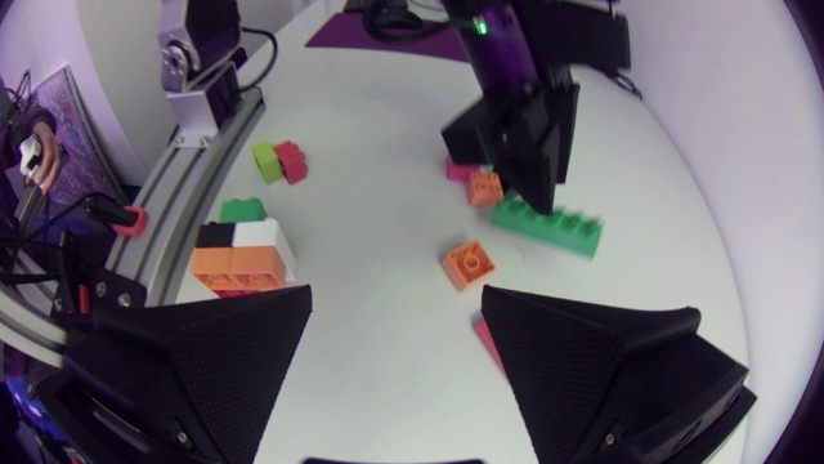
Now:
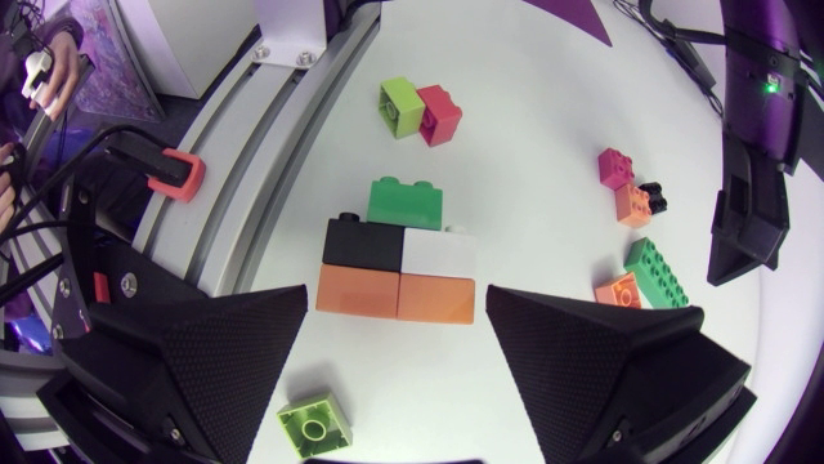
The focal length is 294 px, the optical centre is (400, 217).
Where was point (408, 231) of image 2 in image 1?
[237, 224]
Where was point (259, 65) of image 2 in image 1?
[179, 148]
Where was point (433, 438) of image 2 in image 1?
[304, 399]
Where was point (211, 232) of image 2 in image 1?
[151, 253]
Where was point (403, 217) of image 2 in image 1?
[239, 217]
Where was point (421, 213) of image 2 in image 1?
[249, 214]
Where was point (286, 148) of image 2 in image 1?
[192, 198]
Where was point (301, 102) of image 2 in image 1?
[201, 169]
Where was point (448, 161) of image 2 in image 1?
[303, 192]
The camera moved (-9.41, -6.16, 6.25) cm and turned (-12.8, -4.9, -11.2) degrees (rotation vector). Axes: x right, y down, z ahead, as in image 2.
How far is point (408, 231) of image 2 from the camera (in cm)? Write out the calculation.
Same point in image 1: (237, 224)
Lens distortion: too large to triangulate
Depth by eye ≈ 12.1 cm
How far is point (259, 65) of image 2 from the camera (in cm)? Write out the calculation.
Same point in image 1: (179, 148)
Lens distortion: too large to triangulate
Depth by eye ≈ 18.1 cm
